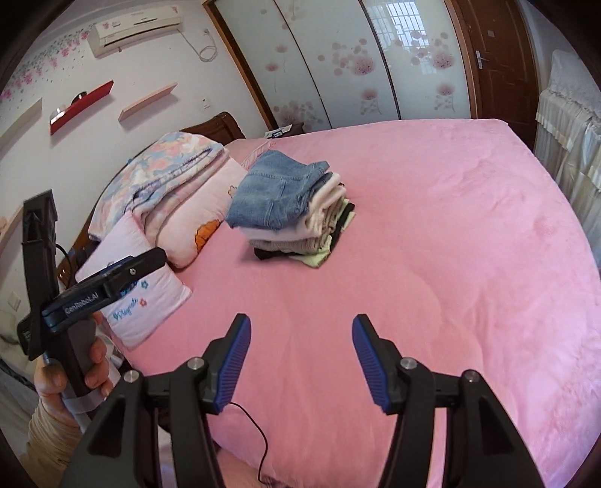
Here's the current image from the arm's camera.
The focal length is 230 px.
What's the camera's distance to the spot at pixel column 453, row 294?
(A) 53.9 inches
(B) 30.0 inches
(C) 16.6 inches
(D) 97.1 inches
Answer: (C) 16.6 inches
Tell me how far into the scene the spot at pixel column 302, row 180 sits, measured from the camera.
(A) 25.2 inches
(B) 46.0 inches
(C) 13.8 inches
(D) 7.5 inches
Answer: (A) 25.2 inches
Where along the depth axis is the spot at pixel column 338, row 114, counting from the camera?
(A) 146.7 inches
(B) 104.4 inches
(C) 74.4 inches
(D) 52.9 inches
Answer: (C) 74.4 inches
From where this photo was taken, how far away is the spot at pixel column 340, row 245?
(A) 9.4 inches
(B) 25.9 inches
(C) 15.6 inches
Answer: (B) 25.9 inches
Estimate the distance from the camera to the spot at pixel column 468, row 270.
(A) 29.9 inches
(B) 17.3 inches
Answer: (B) 17.3 inches
